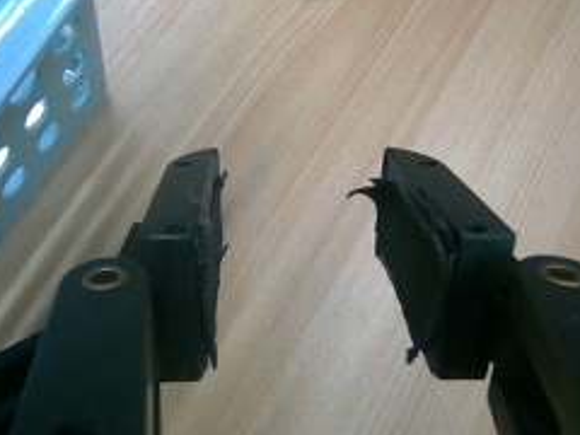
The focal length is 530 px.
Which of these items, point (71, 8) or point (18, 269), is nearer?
point (71, 8)

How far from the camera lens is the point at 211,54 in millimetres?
179

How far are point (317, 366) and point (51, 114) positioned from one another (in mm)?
105

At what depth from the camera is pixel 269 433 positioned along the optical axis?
15.5cm

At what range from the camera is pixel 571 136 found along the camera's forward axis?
0.203 metres

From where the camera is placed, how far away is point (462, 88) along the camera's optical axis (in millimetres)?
198

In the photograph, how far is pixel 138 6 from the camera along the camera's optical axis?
0.177 m

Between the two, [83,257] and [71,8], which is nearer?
[71,8]

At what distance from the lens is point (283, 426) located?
0.512 ft

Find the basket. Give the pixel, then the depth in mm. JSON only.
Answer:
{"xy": [13, 47], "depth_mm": 82}

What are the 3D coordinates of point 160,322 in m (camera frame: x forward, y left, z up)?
(0.081, 0.020, -0.016)

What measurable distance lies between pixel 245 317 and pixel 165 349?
79 millimetres

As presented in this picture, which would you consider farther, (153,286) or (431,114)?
(431,114)

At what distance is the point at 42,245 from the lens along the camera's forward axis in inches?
5.98

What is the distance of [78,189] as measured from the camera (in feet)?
0.519

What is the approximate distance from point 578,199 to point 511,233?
0.457 feet

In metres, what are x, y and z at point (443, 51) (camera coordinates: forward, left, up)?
(0.200, -0.058, 0.063)

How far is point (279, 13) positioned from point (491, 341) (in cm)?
14.5
